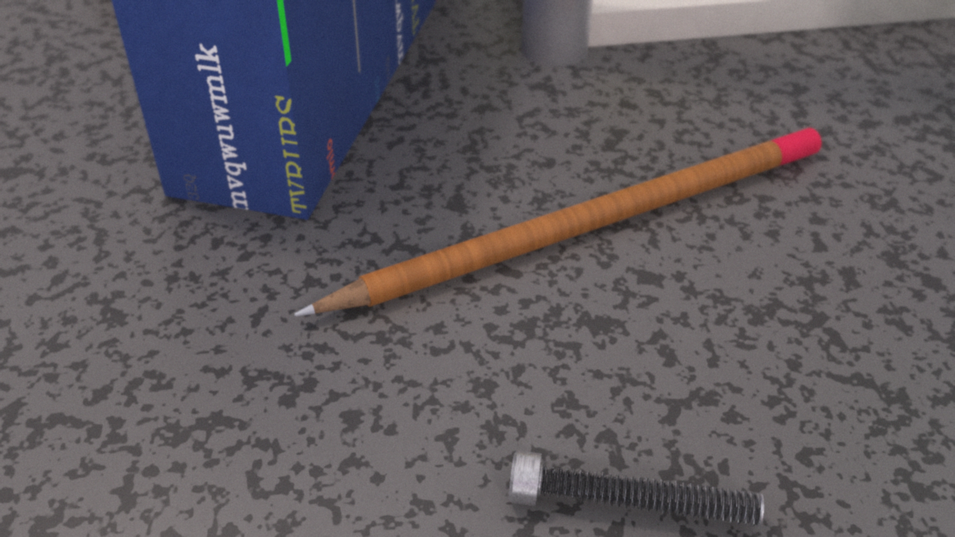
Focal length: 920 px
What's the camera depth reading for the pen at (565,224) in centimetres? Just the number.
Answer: 21.5
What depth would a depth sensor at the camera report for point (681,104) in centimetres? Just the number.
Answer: 26.5
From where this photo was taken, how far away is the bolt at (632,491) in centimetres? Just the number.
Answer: 16.1
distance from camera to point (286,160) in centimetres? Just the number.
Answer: 21.2
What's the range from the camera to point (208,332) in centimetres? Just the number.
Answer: 19.6
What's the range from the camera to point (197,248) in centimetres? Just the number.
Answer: 21.6
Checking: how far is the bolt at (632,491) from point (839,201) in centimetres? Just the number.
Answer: 11.2
